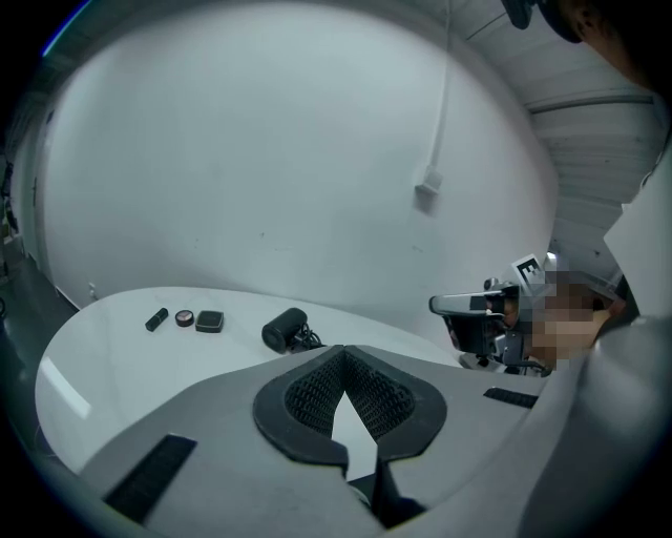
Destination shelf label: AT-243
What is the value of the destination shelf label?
AT-243
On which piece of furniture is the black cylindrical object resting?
Table
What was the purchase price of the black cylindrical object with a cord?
The price of the black cylindrical object cannot be determined from the photo.
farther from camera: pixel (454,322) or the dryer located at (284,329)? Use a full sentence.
Comparing how far pixel (454,322) and the dryer located at (284,329) are from the camera, the farther is the dryer located at (284,329).
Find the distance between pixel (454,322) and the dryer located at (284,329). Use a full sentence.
The straight-line distance between pixel (454,322) and the dryer located at (284,329) is 333 millimeters.
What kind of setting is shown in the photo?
The photo shows an indoor space with a plain, pale wall.
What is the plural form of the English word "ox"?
The plural form of "ox" is "oxen".
